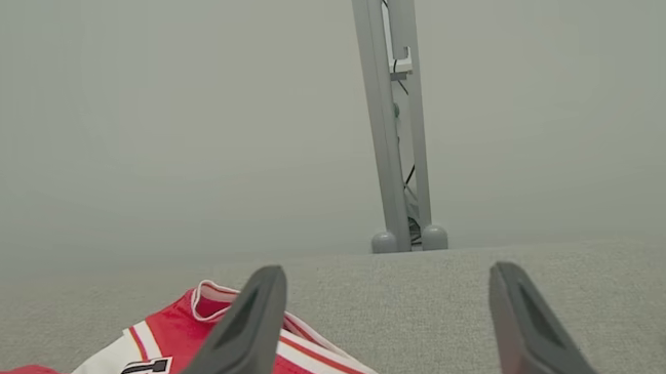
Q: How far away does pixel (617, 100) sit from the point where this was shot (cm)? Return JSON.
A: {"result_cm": 63.5}
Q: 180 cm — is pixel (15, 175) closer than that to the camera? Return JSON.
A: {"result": true}
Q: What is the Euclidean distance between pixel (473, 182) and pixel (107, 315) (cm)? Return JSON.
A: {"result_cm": 49.4}
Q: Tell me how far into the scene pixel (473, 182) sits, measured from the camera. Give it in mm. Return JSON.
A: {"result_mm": 717}
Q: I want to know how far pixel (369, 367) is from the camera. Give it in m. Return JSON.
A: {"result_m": 0.309}
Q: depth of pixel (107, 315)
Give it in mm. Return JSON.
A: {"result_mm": 434}
